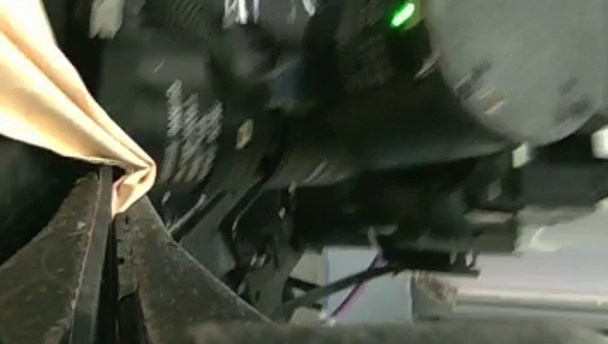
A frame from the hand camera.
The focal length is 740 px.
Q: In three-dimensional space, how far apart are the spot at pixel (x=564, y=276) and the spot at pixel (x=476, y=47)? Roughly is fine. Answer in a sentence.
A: Measured point to point, the spot at pixel (x=564, y=276) and the spot at pixel (x=476, y=47) are 66 centimeters apart.
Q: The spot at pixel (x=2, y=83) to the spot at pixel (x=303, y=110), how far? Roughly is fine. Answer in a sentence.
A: The spot at pixel (x=2, y=83) and the spot at pixel (x=303, y=110) sit about 10 centimeters from each other.
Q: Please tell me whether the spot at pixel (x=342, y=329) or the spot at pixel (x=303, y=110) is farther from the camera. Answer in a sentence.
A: Comparing how far the spot at pixel (x=342, y=329) and the spot at pixel (x=303, y=110) are from the camera, the farther is the spot at pixel (x=303, y=110).
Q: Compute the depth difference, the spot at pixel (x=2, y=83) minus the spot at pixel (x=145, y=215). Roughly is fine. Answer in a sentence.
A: With the spot at pixel (x=145, y=215) set to zero depth, the spot at pixel (x=2, y=83) sits at 2 centimeters.
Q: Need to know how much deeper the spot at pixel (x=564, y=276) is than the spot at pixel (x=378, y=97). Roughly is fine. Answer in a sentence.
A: Seen from the camera, the spot at pixel (x=564, y=276) lies further off than the spot at pixel (x=378, y=97) by about 61 centimeters.
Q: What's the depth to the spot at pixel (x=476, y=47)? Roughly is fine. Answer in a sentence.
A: From the lens, the spot at pixel (x=476, y=47) is about 19 centimeters away.
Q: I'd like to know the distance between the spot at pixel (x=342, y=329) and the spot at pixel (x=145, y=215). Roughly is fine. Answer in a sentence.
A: The Euclidean distance from the spot at pixel (x=342, y=329) to the spot at pixel (x=145, y=215) measures 9 centimeters.
